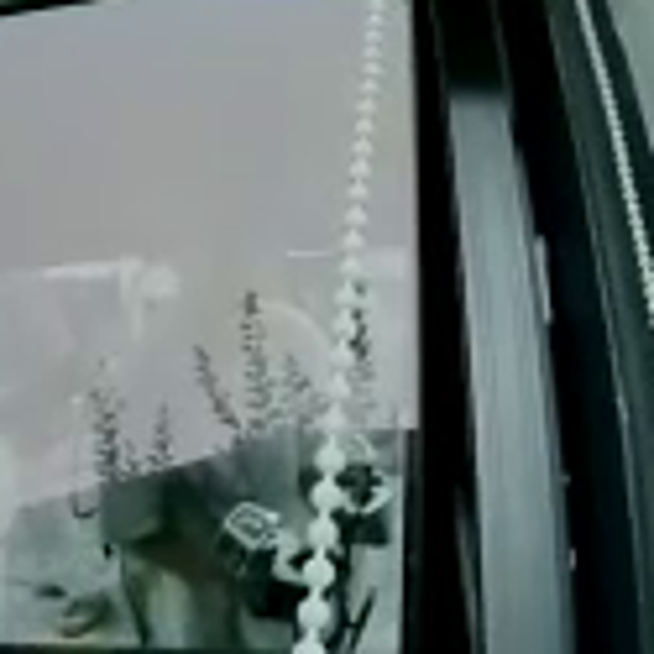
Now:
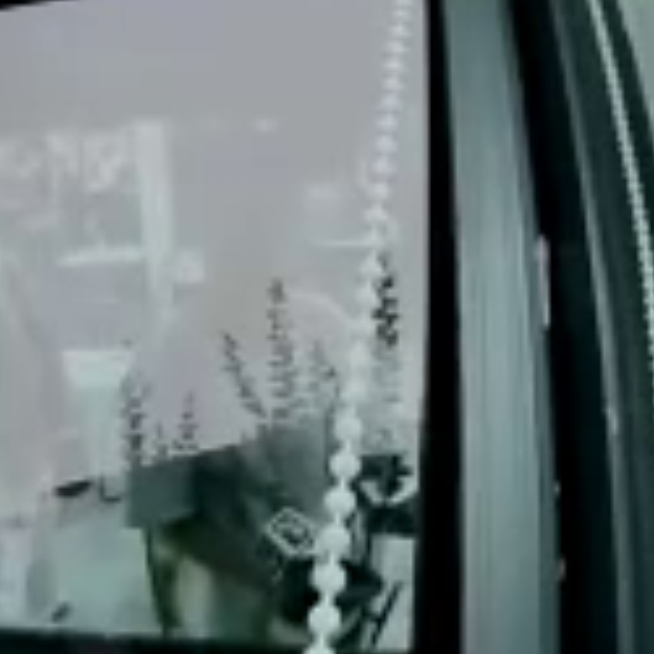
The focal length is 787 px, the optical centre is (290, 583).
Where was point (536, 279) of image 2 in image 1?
[537, 275]
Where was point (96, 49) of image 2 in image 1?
[80, 60]
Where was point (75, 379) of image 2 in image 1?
[48, 395]
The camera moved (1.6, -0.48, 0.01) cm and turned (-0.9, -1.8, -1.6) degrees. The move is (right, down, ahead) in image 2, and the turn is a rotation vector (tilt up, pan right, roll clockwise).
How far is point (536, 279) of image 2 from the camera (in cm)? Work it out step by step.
Match in image 1: (537, 275)
Lens distortion: too large to triangulate
Depth by eye ≈ 32.0 cm
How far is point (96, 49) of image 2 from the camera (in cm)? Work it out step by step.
Match in image 1: (80, 60)
Lens distortion: too large to triangulate
Depth by eye ≈ 54.3 cm
